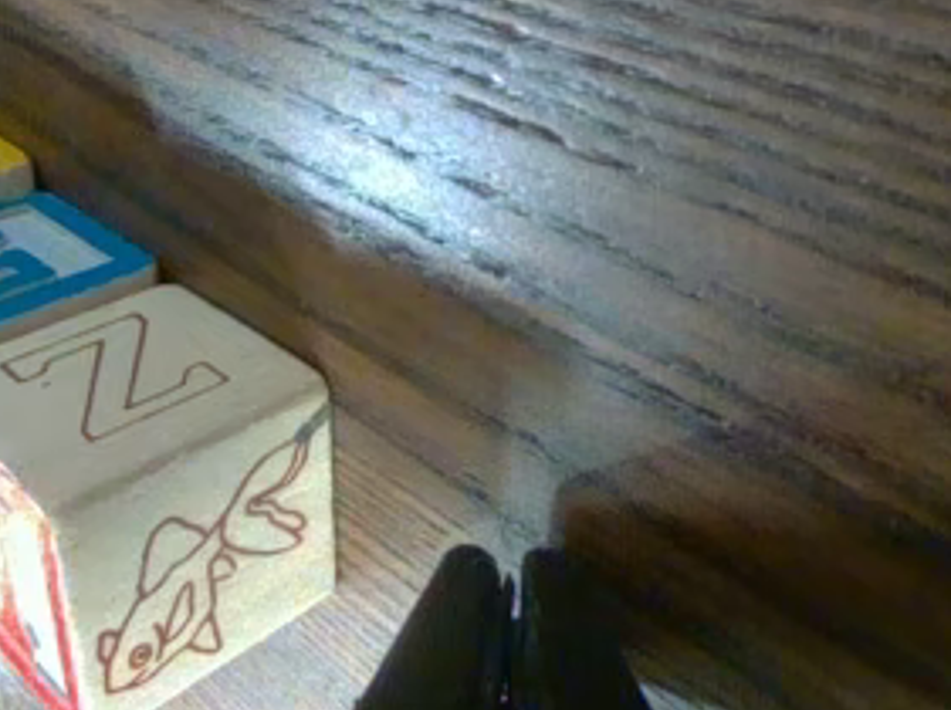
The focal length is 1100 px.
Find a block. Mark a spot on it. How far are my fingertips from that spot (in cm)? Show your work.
Where the fingertips would meet: at (498, 602), depth: about 9.5 cm
Block: at (140, 424), depth: about 10.4 cm
Forward = object depth - fingertip depth = 10.4 - 9.5 = 0.9 cm
Right of the fingertips: about -3.4 cm
Down from the fingertips: about -1.3 cm
Straight-line distance = sqrt(forward^2 + right^2 + down^2) = sqrt(0.9^2 + (-3.4)^2 + (-1.3)^2) = 3.7 cm
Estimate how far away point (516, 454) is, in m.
0.10
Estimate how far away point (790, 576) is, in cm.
7.8
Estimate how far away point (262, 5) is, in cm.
10.3
